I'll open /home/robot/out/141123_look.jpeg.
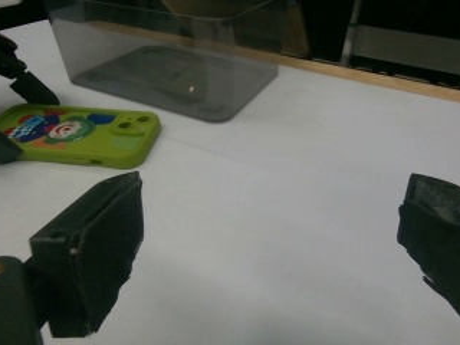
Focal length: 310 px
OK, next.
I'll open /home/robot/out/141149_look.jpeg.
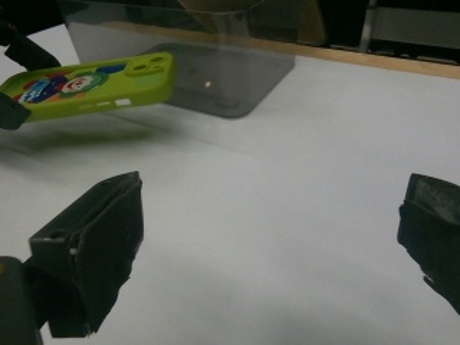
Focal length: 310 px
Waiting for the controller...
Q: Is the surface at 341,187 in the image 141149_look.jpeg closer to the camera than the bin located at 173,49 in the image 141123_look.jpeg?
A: yes
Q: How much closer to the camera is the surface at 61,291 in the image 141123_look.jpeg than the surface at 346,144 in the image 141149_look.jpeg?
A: 207 millimeters
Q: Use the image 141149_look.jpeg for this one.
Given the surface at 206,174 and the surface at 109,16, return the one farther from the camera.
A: the surface at 109,16
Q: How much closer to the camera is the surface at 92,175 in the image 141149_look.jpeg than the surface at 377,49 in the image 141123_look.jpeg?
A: 1288 millimeters
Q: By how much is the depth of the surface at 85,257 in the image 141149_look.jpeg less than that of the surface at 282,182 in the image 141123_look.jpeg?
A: 186 millimeters
